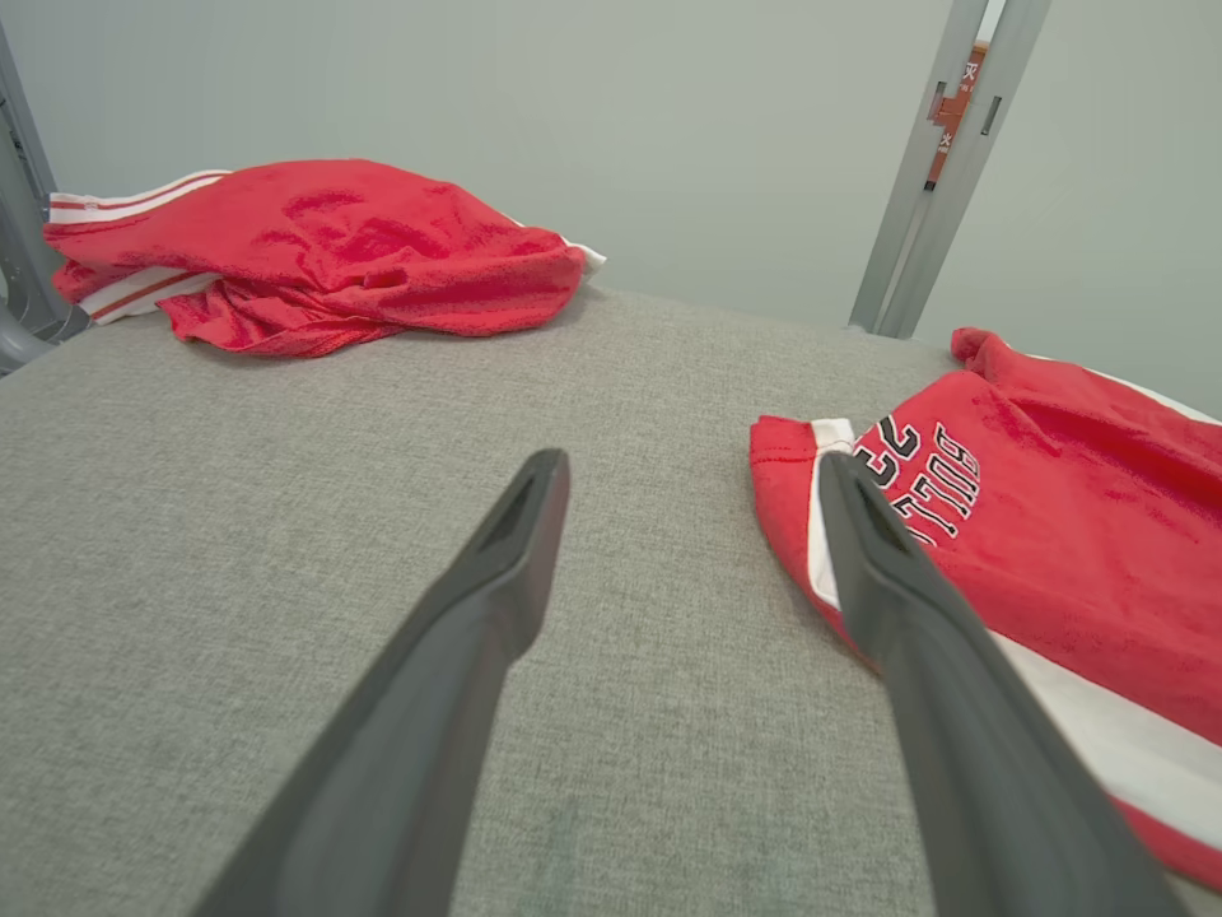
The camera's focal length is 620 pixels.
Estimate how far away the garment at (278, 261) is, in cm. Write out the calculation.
Real size ≈ 26.2 cm
Edges: (57, 287), (548, 231)
Apparent size = sqrt((548 - 57)^2 + (287 - 231)^2) = 494 px
Distance = focal length * real size / apparent size = 620 * 26.2 / 494 = 32.9 cm
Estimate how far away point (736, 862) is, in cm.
15.3
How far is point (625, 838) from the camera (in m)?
0.154
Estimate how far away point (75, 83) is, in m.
0.643
